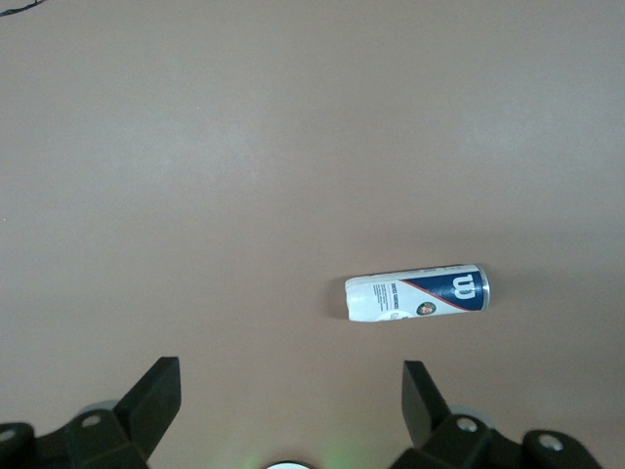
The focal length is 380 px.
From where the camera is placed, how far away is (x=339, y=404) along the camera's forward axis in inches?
26.75

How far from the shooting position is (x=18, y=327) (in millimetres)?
666

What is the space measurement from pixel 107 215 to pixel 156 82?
0.768 feet

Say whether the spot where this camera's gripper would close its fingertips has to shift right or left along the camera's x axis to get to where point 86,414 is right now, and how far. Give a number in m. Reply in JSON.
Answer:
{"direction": "left", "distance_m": 0.055}

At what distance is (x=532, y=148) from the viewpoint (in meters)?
0.61

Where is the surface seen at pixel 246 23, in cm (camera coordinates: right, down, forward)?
(-10.8, -33.6, 58.8)

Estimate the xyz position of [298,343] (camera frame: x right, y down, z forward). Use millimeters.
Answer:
(-30, 184, 664)

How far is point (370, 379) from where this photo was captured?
672 mm

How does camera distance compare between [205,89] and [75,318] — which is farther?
[75,318]

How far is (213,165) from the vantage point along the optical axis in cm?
62.1

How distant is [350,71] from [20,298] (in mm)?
685

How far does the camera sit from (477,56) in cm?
59.1

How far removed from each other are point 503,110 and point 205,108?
0.48 metres

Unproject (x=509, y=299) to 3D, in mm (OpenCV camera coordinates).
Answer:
(333, 105, 647)

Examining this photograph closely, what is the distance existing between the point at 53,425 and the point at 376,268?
2.160 feet

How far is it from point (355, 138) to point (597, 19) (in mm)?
410

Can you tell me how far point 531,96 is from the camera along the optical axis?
0.60 metres

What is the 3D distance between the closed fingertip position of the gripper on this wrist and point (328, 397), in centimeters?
56.1

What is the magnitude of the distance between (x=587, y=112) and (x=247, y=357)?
695 millimetres

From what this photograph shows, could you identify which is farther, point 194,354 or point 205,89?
point 194,354

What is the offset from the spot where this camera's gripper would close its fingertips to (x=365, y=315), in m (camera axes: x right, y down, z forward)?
(0.088, 0.056, 0.421)

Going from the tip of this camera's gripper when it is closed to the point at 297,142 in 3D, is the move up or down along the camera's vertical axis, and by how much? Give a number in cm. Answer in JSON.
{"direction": "up", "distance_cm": 21.9}

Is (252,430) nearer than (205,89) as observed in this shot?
No

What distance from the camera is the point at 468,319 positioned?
0.65m

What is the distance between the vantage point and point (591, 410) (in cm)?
67.5
